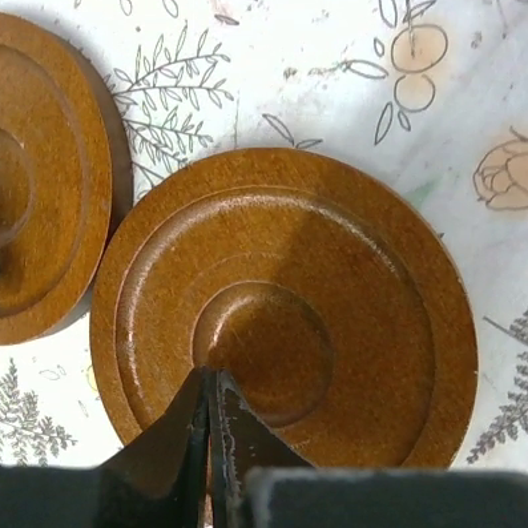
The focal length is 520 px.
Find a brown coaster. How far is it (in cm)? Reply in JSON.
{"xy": [271, 266], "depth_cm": 13.8}
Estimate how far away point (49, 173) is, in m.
0.164
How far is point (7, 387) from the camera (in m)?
0.198
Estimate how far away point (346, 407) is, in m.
0.135
